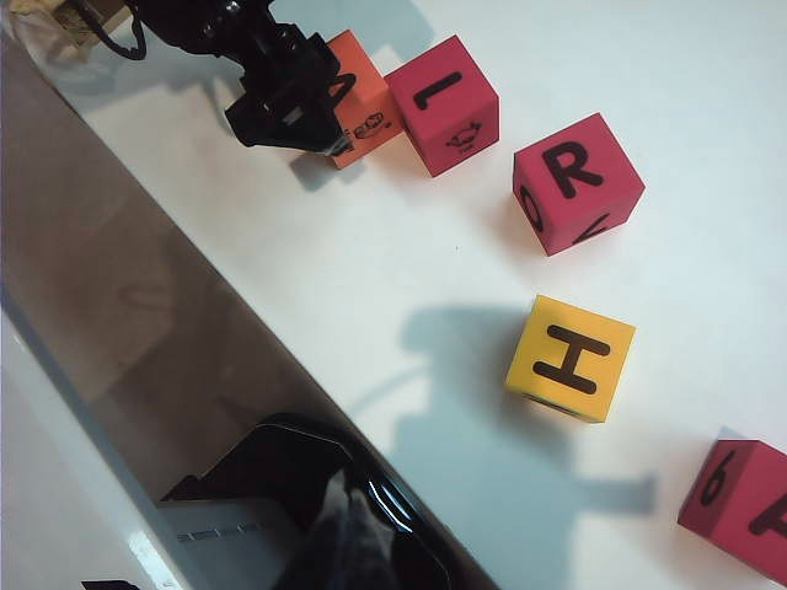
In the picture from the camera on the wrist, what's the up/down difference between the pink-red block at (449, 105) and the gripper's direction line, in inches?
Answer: up: 0.2 inches
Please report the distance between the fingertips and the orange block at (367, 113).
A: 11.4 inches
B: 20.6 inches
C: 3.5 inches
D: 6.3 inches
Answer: A
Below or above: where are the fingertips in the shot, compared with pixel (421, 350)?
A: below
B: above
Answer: A
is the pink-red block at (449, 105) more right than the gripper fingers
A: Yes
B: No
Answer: A
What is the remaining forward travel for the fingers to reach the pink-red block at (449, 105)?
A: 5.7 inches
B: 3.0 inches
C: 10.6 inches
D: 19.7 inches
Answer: C
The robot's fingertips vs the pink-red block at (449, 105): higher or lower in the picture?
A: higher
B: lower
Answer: B
